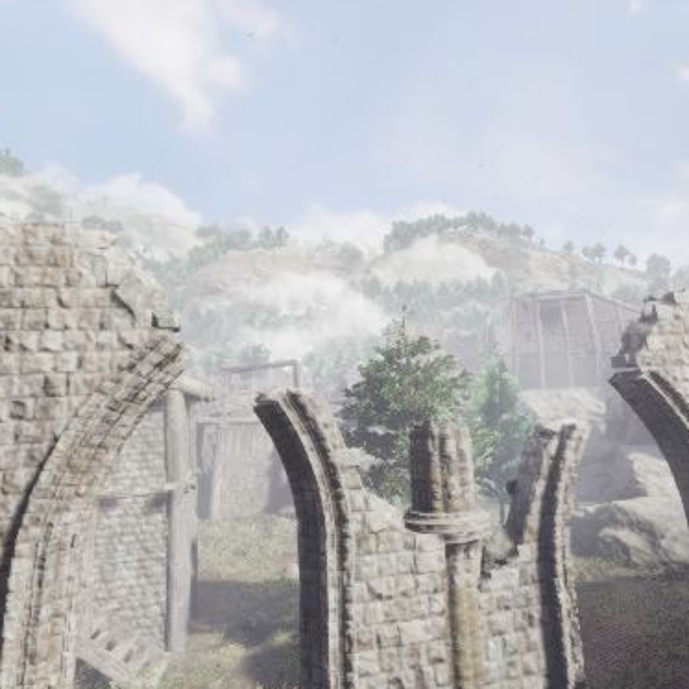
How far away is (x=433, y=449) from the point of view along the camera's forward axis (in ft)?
31.5

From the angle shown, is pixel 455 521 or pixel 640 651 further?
pixel 640 651

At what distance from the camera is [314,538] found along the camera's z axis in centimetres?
909

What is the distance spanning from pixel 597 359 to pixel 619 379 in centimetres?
4309

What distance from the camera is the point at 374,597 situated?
9.06m

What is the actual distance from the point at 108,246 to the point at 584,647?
602 inches

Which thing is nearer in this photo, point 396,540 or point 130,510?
point 396,540

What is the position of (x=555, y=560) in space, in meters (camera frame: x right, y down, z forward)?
(3.34, 3.29, 9.64)

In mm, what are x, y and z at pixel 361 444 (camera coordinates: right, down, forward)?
(601, 2895, 18789)

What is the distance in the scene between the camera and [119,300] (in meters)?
8.79

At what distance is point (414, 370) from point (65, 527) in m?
10.9

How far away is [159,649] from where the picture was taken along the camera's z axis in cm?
1891

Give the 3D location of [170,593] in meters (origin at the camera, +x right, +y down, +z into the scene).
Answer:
(-4.93, 7.03, 19.05)

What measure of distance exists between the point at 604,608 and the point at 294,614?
950 cm

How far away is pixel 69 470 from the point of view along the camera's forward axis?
835 cm

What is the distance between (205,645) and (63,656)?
1175 centimetres

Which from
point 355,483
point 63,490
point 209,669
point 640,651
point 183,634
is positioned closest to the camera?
point 63,490

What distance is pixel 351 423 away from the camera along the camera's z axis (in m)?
35.1

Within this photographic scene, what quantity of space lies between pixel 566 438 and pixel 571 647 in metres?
3.07

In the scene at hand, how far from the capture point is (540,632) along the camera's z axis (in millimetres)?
9710

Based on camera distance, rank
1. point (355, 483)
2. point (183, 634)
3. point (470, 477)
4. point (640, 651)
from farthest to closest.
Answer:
point (183, 634), point (640, 651), point (470, 477), point (355, 483)

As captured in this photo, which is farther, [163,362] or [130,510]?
[130,510]

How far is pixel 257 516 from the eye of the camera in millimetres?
36033
